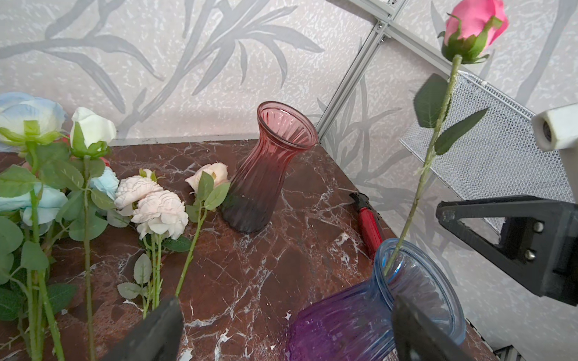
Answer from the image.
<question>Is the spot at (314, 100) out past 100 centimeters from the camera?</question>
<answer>No</answer>
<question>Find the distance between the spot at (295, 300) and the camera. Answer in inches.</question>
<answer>16.9 inches</answer>
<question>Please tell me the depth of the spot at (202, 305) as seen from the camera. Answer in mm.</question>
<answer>361 millimeters</answer>
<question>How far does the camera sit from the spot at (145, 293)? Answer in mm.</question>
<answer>327 millimeters</answer>
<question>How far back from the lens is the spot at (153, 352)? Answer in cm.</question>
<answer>7.8 centimeters</answer>
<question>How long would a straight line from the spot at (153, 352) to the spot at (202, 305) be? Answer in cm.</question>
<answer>31.7 centimeters</answer>
